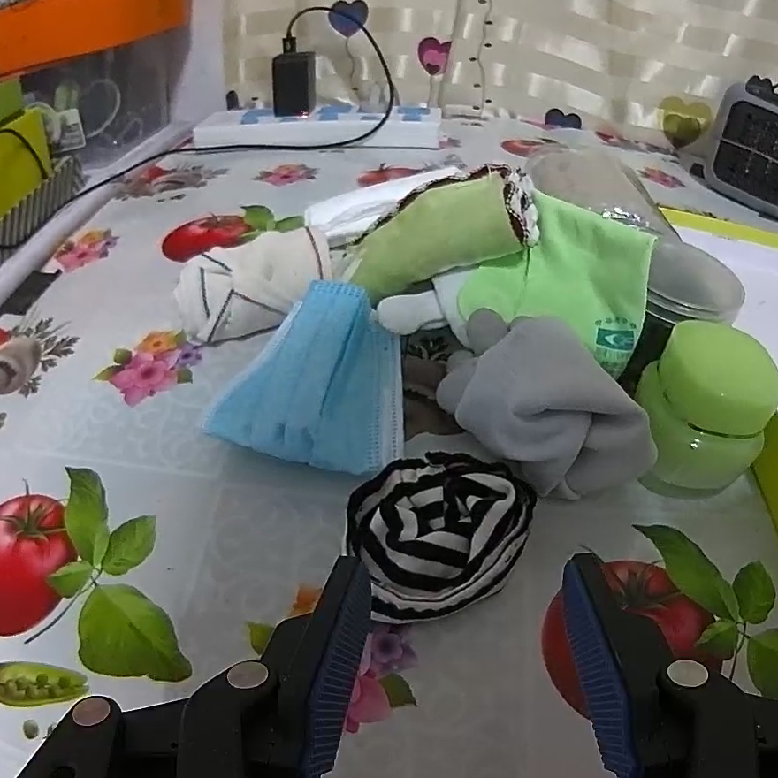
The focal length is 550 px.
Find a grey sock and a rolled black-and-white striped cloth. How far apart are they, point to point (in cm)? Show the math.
Grey sock: pixel (541, 412), depth ≈ 18.7 cm
Rolled black-and-white striped cloth: pixel (439, 536), depth ≈ 17.5 cm
Offset in the image plane ≈ 5.3 cm
Depth offset = 18.7 − 17.5 = 1.2 cm
Total distance = √(offset in the image plane² + depth offset²) = √(5.3² + 1.2²) = 5.4 cm
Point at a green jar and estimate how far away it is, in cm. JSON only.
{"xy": [709, 403], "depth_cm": 18.4}
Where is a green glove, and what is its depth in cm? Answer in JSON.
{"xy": [554, 279], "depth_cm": 24.7}
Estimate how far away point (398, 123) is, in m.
0.469
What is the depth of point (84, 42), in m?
0.330
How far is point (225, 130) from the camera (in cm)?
45.4
